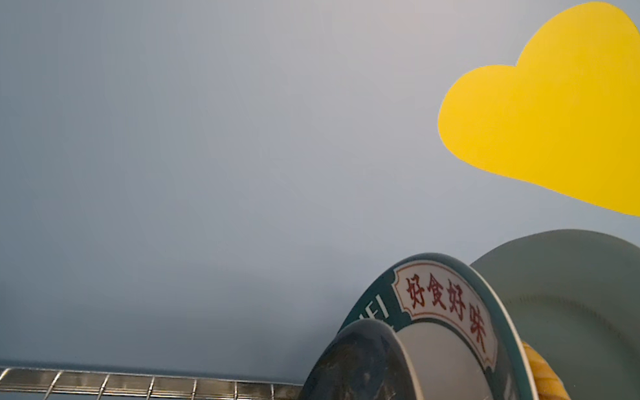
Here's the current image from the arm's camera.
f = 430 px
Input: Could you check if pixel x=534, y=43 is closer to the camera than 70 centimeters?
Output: Yes
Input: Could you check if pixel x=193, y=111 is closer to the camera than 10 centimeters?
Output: No
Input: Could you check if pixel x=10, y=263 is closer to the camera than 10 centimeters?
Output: No
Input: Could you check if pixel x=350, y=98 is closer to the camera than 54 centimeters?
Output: Yes
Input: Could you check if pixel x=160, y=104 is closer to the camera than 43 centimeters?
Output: Yes
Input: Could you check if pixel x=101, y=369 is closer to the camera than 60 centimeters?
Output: Yes
